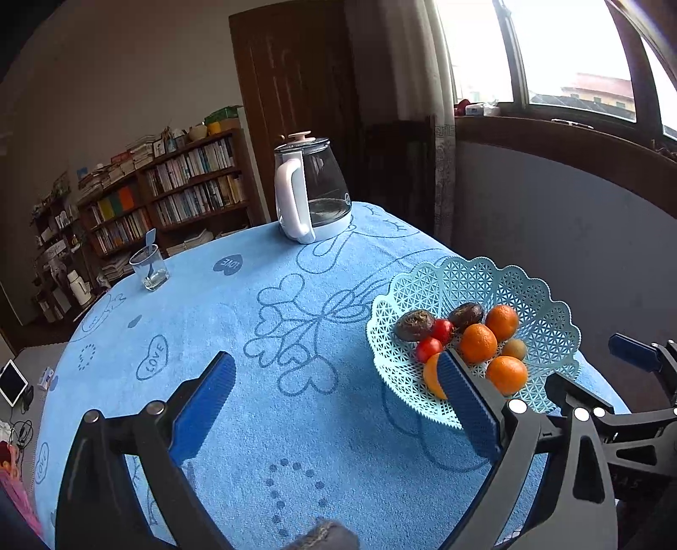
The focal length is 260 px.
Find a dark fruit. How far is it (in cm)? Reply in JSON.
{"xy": [414, 325], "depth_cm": 23.4}
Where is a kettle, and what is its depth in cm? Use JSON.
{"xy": [311, 191], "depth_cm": 45.4}
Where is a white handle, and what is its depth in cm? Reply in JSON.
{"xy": [297, 229], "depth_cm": 43.3}
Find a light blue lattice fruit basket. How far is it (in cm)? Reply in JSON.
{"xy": [549, 333], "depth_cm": 20.0}
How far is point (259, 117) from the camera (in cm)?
155.4
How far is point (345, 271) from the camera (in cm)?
39.4
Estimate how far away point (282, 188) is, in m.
0.386
